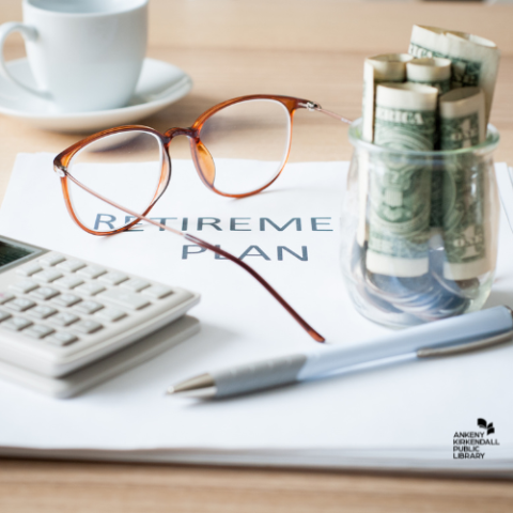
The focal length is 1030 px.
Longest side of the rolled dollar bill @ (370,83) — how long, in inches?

about 2.5 inches

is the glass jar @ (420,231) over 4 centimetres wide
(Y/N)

Y

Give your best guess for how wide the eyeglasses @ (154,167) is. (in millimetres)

about 144 millimetres

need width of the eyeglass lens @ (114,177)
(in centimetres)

about 5.4 centimetres

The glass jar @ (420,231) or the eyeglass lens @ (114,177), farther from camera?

the eyeglass lens

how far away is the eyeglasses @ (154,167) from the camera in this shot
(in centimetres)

about 50.1 centimetres

